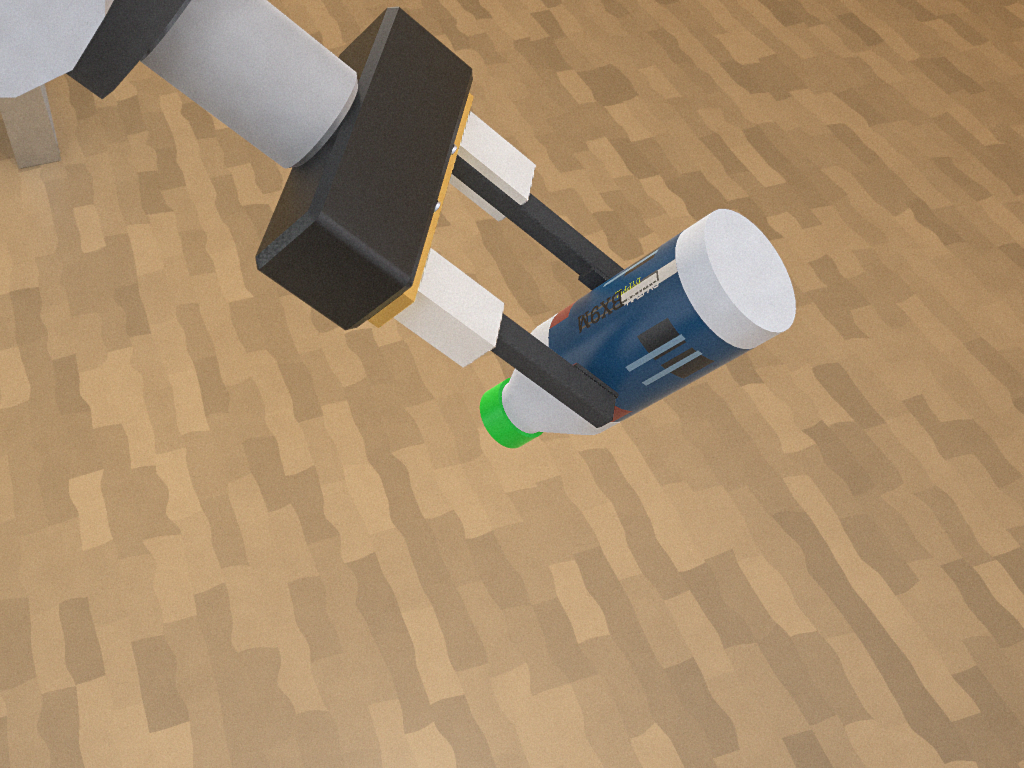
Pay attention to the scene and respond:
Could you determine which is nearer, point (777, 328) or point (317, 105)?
point (317, 105)

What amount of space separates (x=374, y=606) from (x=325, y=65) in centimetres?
148.6

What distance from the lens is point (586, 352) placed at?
530mm

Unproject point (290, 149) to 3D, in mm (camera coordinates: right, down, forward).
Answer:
(-80, -85, 469)

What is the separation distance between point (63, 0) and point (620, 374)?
0.249 meters

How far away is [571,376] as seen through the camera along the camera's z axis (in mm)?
515

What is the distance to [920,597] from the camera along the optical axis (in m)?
1.886

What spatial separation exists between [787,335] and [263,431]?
92.7 cm

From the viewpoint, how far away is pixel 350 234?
440mm

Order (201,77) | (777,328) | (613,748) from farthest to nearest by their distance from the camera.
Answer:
(613,748)
(777,328)
(201,77)

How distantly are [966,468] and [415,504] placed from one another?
87.8 cm

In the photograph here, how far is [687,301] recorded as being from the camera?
496 mm

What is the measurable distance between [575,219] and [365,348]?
53.6cm

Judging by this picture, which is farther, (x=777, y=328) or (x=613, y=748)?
(x=613, y=748)

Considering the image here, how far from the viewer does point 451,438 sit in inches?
83.53

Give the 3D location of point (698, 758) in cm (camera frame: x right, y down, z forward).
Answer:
(24.4, 49.1, 170.0)

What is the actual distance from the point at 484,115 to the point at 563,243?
2.334m

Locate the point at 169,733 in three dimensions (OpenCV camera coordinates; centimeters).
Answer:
(-45.7, 46.6, 173.0)

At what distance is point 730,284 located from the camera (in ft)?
1.612

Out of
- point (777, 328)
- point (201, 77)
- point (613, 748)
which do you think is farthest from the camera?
point (613, 748)

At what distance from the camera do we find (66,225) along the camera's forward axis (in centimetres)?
254.5

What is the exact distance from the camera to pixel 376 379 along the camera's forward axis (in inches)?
87.55
